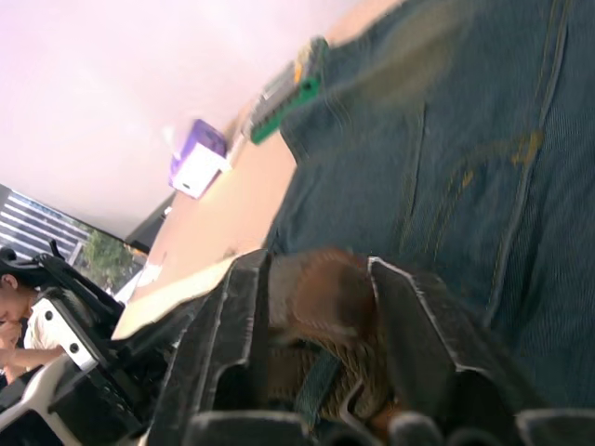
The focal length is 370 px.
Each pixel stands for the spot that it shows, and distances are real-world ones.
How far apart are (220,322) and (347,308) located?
0.143 feet

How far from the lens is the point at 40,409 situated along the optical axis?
0.13 meters

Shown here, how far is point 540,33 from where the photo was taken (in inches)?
8.18

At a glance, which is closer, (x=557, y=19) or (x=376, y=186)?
(x=557, y=19)

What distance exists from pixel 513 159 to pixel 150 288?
0.56 metres

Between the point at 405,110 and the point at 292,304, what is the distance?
0.754ft

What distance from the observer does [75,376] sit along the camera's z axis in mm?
149

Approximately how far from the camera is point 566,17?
0.651 feet

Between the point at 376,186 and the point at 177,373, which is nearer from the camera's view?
the point at 177,373

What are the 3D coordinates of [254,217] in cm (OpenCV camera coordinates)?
(-5.2, -0.7, 41.7)

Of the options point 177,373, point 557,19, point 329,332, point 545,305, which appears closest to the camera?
point 177,373

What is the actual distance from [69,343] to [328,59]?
0.41 m

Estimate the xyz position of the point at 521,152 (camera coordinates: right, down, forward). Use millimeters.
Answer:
(114, -37, 186)

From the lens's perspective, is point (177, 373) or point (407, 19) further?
point (407, 19)

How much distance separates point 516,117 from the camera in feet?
0.65

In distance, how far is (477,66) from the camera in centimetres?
23.9

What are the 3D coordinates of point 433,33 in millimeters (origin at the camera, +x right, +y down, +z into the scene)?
(111, -159, 300)

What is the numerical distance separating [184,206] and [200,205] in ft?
0.30

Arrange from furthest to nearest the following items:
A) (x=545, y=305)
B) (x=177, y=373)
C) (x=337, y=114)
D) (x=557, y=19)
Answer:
(x=337, y=114), (x=557, y=19), (x=545, y=305), (x=177, y=373)

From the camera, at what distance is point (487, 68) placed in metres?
0.23

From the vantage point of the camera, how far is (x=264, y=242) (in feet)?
1.17

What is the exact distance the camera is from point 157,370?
171mm

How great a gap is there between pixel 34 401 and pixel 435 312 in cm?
14.7
